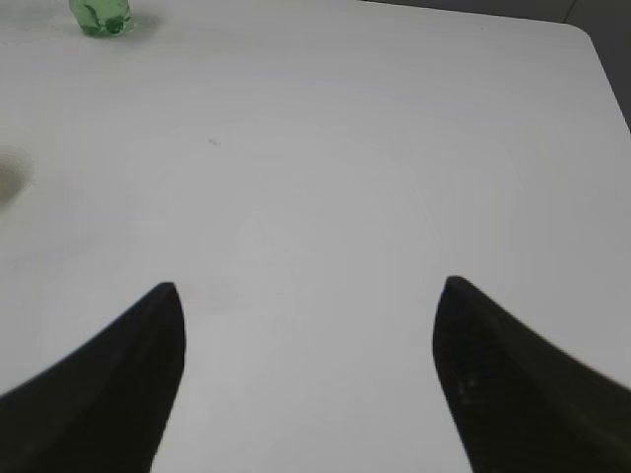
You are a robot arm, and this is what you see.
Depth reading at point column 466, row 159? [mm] Approximately 451 millimetres.
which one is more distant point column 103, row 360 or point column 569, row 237 Point column 569, row 237.
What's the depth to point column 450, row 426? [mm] Approximately 305 millimetres.
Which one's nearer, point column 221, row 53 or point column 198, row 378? Point column 198, row 378.
